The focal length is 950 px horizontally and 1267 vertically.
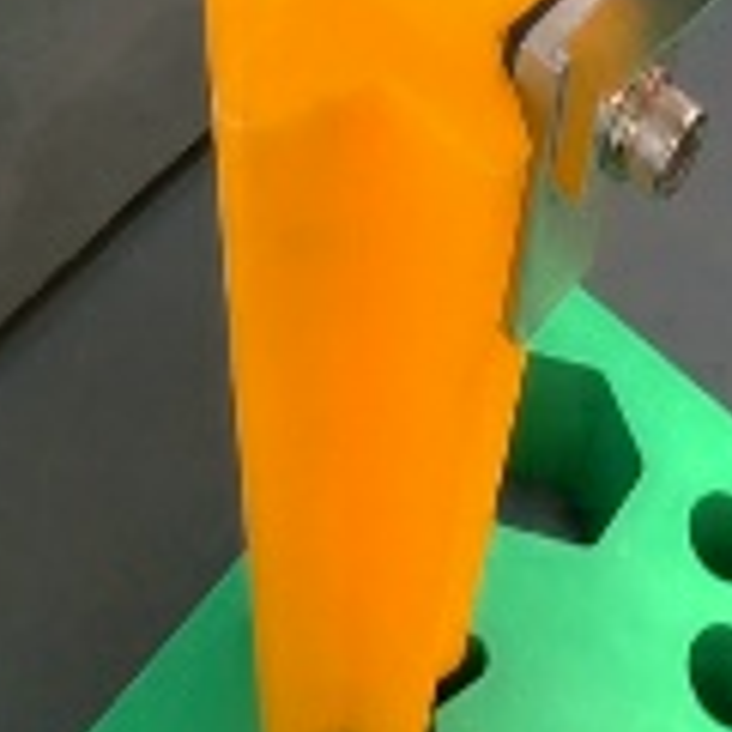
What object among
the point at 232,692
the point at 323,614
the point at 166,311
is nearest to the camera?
the point at 323,614

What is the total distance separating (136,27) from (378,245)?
278 mm

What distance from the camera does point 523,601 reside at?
0.248 m

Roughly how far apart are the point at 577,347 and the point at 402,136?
0.186 metres

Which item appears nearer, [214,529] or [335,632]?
[335,632]

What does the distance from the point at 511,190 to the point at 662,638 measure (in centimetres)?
16.4

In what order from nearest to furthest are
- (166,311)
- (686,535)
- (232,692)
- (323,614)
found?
(323,614) < (232,692) < (686,535) < (166,311)

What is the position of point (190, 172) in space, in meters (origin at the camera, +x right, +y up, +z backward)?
(-0.072, 0.059, -0.388)

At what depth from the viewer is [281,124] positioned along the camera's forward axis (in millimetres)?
110

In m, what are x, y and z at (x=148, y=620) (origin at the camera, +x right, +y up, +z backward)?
(-0.068, -0.059, -0.295)

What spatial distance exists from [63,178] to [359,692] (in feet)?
0.719

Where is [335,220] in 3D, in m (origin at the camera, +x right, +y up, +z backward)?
(-0.004, 0.014, -0.122)

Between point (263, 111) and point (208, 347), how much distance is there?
9.50 inches

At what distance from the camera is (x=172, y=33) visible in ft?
1.253

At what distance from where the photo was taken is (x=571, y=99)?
0.107 m

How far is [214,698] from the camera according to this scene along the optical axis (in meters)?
0.232

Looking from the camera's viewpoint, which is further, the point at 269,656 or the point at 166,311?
the point at 166,311

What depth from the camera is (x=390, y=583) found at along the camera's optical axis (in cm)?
16.6

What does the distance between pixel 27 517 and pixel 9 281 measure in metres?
0.071

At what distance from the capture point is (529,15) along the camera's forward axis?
0.112 m

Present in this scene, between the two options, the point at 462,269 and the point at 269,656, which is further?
the point at 269,656

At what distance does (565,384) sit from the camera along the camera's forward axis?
0.959 feet

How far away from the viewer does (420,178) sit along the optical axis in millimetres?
114
